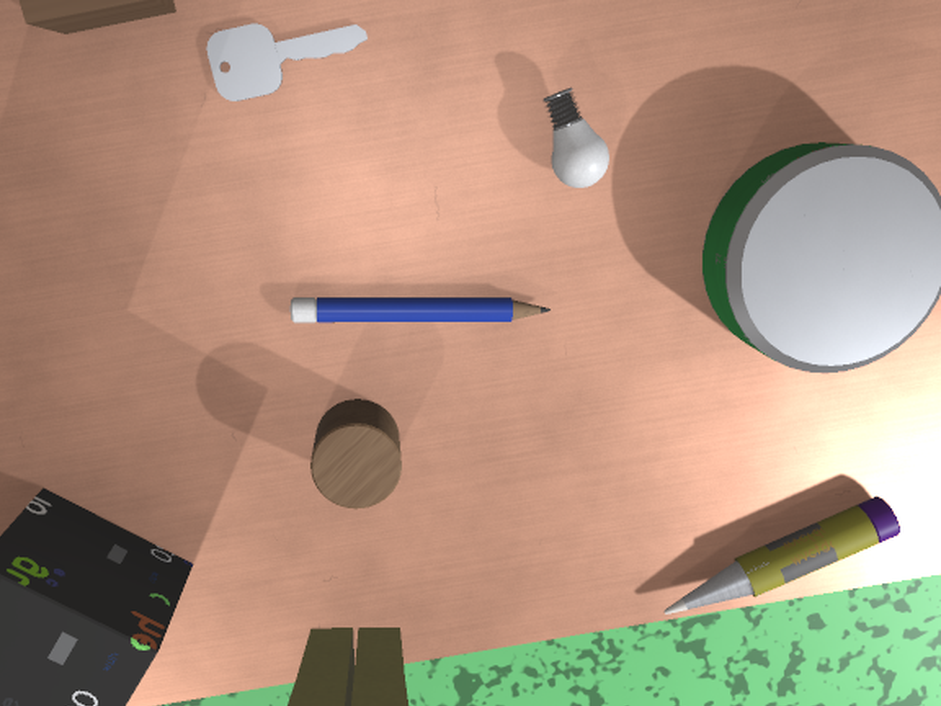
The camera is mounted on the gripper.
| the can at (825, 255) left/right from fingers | 16.2 cm to the right. |
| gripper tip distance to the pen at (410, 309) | 24.8 cm. |
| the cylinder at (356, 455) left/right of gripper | Left. |
